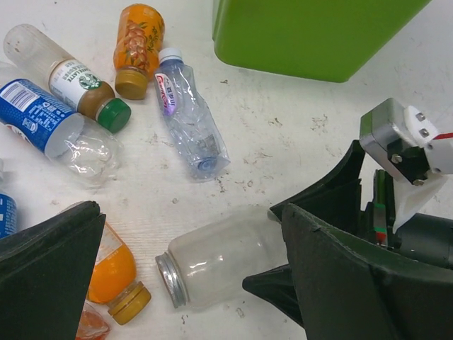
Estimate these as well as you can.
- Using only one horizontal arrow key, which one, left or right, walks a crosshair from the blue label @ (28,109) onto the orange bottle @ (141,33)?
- Right
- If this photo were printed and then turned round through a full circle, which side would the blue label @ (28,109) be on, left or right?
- Left
